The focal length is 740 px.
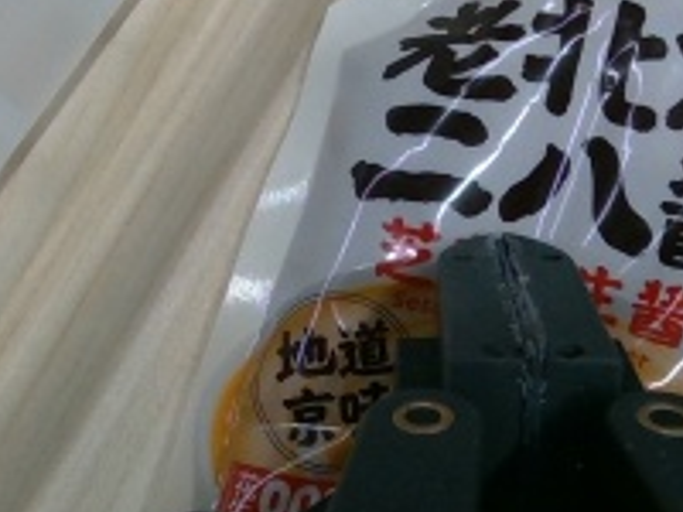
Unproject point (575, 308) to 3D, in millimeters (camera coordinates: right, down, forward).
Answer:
(25, 6, 78)

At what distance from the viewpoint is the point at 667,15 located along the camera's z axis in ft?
0.333

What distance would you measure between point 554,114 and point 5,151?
83 mm

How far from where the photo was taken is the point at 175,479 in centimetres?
11.0

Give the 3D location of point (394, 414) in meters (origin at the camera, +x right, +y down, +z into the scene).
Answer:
(0.005, 0.015, 0.068)

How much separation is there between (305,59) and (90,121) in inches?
1.45

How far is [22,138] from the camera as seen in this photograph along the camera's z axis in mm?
122

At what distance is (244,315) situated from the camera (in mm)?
116

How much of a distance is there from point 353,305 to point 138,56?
65 millimetres

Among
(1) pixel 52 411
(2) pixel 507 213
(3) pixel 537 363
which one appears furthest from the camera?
(1) pixel 52 411

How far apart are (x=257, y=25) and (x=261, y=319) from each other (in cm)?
5.2

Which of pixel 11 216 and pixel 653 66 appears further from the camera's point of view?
pixel 11 216

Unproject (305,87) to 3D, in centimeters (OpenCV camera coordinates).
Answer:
(-0.6, -2.9, 12.7)

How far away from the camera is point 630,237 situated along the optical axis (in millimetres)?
96

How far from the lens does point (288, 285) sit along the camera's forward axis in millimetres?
107

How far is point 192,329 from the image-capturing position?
0.116 meters

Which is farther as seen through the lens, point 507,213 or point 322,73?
point 322,73

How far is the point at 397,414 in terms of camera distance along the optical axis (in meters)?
0.068

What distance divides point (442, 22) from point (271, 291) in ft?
0.158

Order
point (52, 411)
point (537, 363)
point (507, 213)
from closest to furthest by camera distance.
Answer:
point (537, 363) < point (507, 213) < point (52, 411)

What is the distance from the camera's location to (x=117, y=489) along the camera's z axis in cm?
11.0

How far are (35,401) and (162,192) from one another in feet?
0.119

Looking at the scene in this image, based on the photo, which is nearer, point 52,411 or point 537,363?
point 537,363
